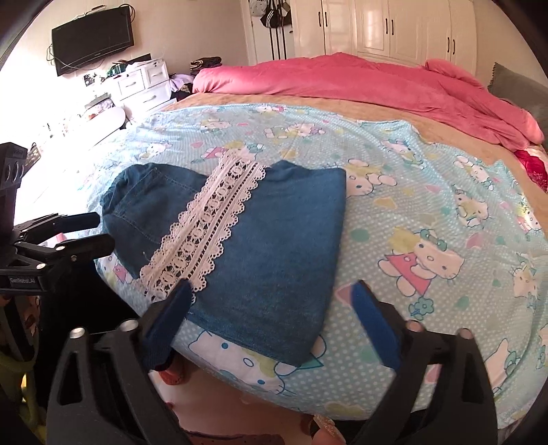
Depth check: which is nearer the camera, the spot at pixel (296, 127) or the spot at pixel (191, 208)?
the spot at pixel (191, 208)

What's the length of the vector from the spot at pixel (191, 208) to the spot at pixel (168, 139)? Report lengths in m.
0.366 m

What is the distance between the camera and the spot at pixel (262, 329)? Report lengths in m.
0.150 m

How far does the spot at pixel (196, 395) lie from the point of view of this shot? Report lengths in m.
0.447 m

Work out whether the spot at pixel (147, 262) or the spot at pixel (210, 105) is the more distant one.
the spot at pixel (210, 105)

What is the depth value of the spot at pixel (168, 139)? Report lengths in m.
0.476 m

